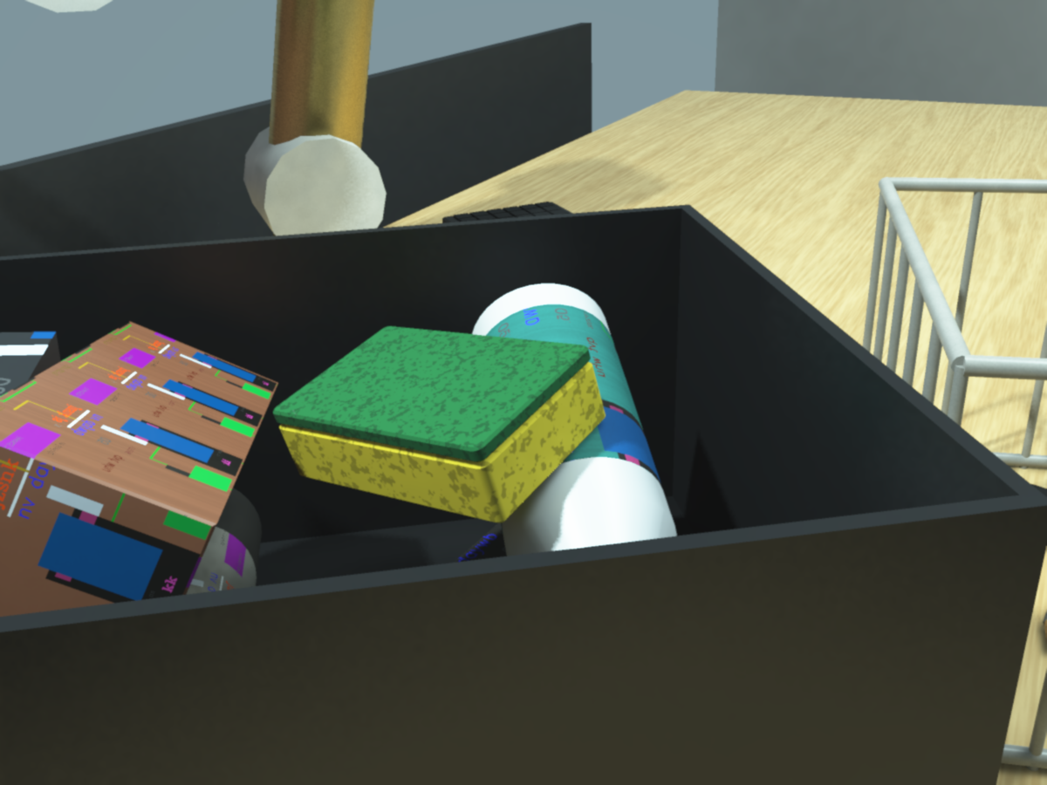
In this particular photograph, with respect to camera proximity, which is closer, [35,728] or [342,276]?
[35,728]

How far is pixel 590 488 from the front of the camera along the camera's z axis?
14.50 inches

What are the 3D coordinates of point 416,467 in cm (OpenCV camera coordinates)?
(-3.7, 2.6, 36.2)

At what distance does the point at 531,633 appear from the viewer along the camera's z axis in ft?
0.819

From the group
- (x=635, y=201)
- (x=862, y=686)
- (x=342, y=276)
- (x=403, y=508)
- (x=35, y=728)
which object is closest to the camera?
(x=35, y=728)

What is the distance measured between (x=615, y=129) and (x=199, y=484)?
1.376m

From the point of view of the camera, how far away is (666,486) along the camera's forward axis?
0.589 metres

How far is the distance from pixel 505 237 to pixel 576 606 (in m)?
0.295

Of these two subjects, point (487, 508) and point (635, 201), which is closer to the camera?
point (487, 508)

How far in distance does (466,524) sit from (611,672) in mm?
318

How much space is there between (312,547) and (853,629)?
0.352 metres

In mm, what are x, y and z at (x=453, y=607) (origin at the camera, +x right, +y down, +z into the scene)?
(-16, 50, 243)

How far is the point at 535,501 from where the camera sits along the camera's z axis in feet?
1.227

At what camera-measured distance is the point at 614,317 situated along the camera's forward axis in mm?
541

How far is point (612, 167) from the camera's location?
4.455 ft

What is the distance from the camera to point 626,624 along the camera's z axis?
253mm

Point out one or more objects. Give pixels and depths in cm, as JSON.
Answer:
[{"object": "sponge", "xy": [444, 418], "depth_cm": 36.0}]

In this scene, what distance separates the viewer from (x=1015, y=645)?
277 millimetres
